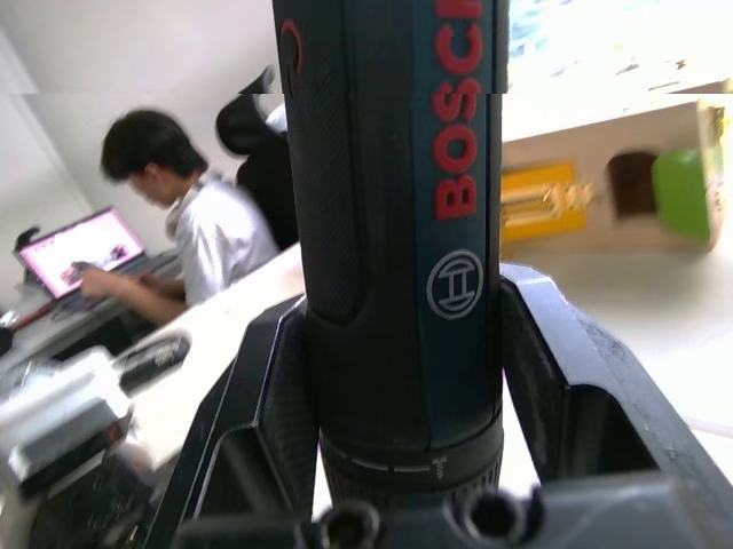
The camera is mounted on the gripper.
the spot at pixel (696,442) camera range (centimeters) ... 5.4
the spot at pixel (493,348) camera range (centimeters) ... 7.8
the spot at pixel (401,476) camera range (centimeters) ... 8.0
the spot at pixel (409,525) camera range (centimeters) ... 5.1
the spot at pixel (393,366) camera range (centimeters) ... 7.2
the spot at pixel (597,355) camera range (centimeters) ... 6.2
